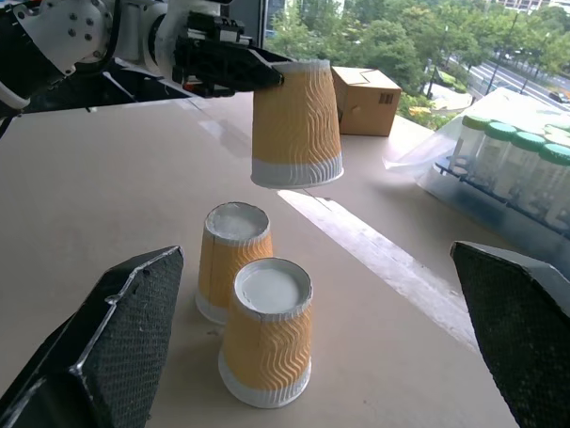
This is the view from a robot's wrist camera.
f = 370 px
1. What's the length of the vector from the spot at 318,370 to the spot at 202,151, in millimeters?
Roughly 397 mm.
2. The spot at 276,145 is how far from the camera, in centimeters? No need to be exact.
Estimated at 28 cm.
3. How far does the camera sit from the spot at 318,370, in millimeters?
It's roughly 281 mm from the lens.
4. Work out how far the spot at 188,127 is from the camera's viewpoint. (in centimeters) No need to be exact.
Its depth is about 65 cm.
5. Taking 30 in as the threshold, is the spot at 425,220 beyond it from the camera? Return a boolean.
False
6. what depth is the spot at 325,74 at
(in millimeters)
It's about 266 mm away.
